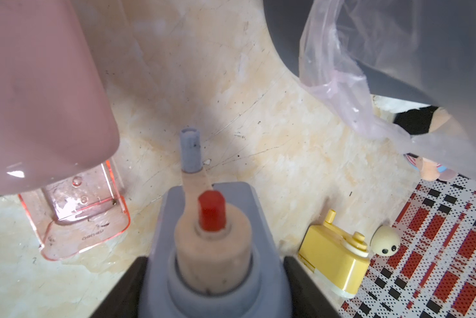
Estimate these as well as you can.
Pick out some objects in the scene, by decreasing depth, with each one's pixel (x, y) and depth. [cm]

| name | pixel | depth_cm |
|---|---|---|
| small panda figurine | [386, 241] | 51.1 |
| clear plastic box | [69, 217] | 17.1 |

